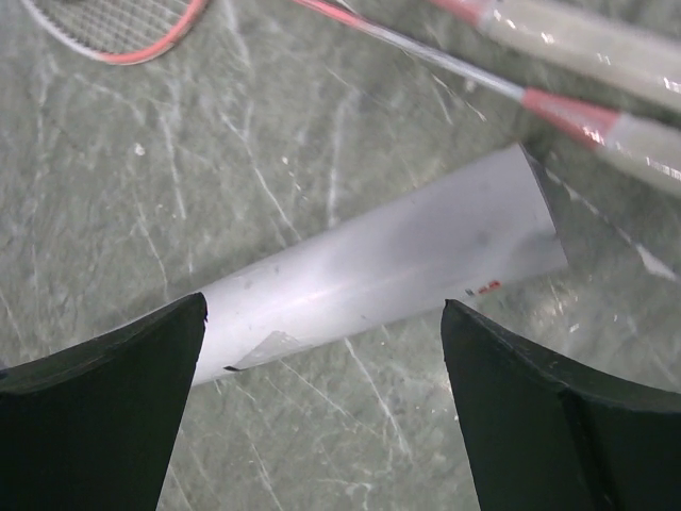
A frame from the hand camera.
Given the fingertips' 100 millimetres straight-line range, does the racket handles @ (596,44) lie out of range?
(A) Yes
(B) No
(A)

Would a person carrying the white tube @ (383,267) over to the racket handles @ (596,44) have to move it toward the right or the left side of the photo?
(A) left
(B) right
(B)

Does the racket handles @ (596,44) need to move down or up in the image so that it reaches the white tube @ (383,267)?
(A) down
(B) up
(A)

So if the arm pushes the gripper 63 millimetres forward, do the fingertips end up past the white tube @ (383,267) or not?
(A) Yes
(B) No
(A)

